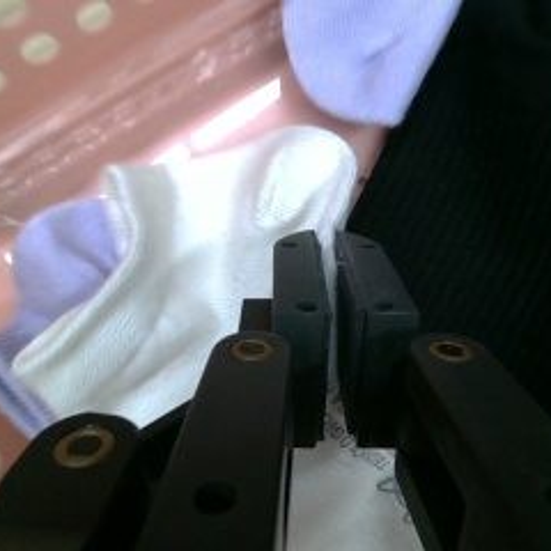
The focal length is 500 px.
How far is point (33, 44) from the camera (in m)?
0.12
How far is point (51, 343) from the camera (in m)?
0.10
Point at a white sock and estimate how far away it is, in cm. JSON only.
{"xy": [200, 212], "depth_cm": 11.7}
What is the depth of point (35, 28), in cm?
11.2
